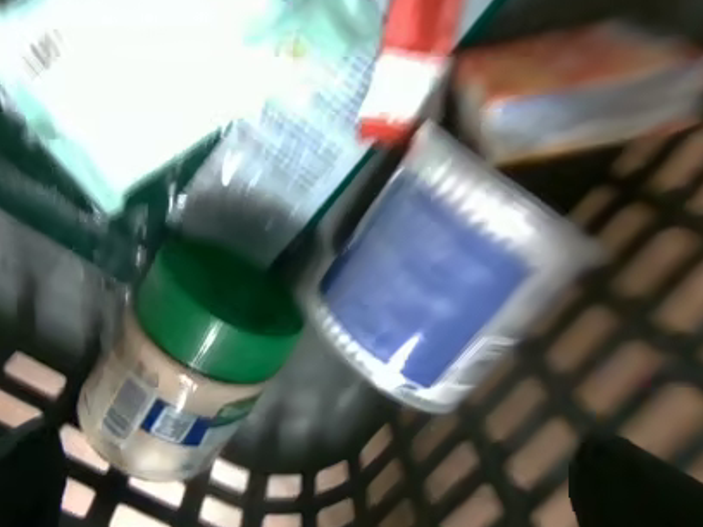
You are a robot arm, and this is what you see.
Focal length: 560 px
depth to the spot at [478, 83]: 20 centimeters.
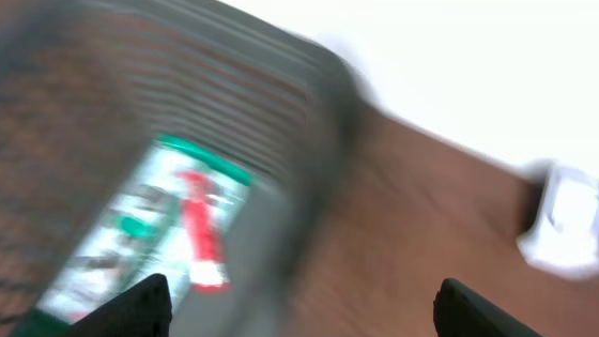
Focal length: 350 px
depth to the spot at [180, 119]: 46 centimeters.
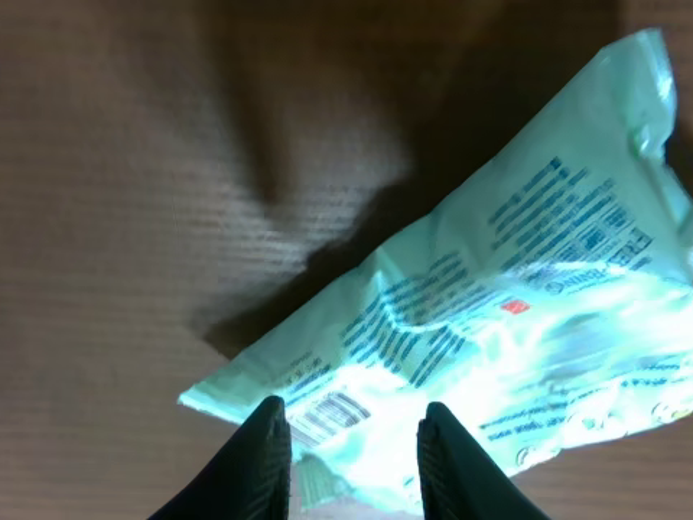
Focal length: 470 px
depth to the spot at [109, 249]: 12 centimeters.
